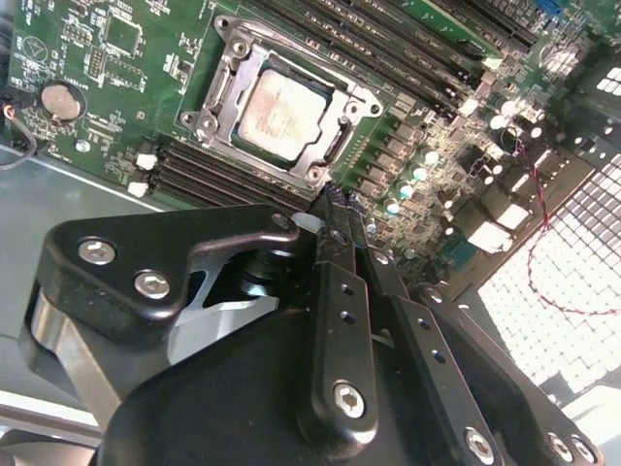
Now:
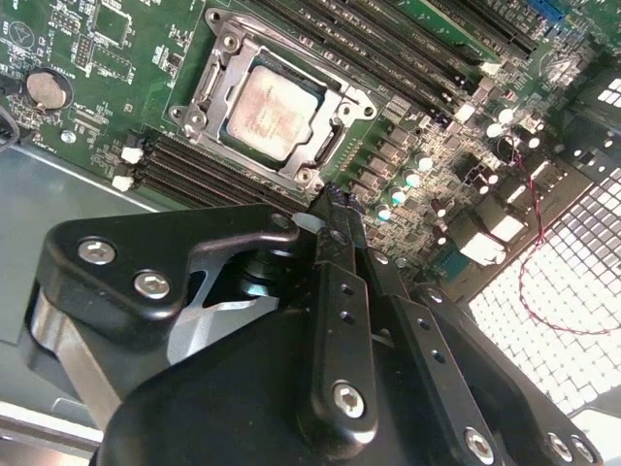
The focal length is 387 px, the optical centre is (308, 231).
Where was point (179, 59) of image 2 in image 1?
[189, 66]
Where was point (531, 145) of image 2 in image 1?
[533, 134]
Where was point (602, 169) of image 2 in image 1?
[603, 155]
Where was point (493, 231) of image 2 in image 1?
[499, 220]
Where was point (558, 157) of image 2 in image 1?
[560, 146]
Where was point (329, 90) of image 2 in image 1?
[336, 90]
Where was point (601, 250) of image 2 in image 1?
[605, 234]
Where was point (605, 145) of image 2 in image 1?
[606, 132]
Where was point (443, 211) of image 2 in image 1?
[450, 202]
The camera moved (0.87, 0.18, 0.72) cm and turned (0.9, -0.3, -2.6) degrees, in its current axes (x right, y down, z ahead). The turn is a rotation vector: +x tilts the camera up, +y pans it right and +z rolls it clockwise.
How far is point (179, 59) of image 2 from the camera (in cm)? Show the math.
Match in image 1: (189, 66)
Lens distortion: small
Corrected for the turn = (189, 66) rotated by (-0.9, 0.3, 2.6) degrees = (199, 68)
Disparity in x = 199 - 179 = 20 px
Pixels from centre = 199 - 308 = -109 px
Depth = (focal length × move right - pixels from centre × move ahead) / disparity = (387 × 0.87 - (-109) × 0.72) / 20 = (336.69 - (-78.48)) / 20 = 415.17 / 20 = 20.8 cm
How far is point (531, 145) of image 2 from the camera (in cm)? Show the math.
Match in image 1: (533, 134)
Lens distortion: small
Corrected for the turn = (533, 134) rotated by (-0.9, 0.3, 2.6) degrees = (539, 150)
Disparity in x = 539 - 531 = 8 px, too small to triangulate
Estimated depth ≈ 21.5 cm
